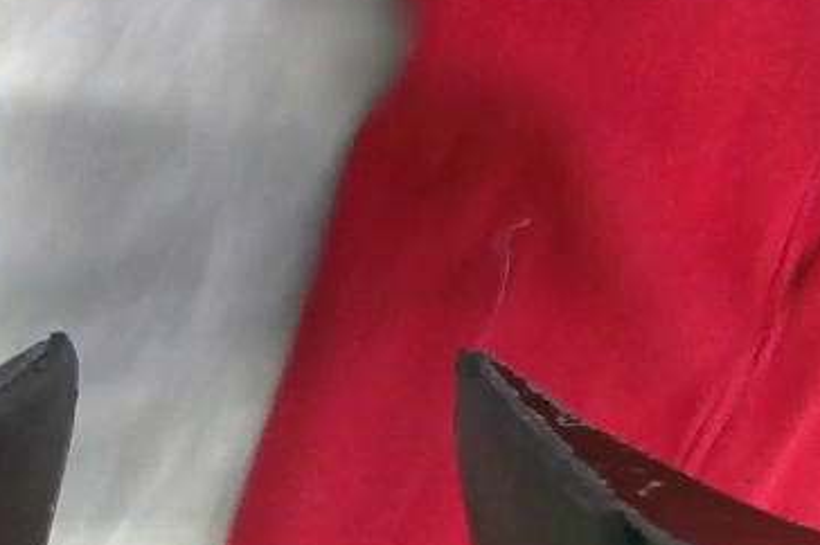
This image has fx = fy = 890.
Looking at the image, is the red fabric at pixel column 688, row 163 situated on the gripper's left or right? Right.
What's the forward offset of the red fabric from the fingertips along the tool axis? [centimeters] About 5.2 centimetres.
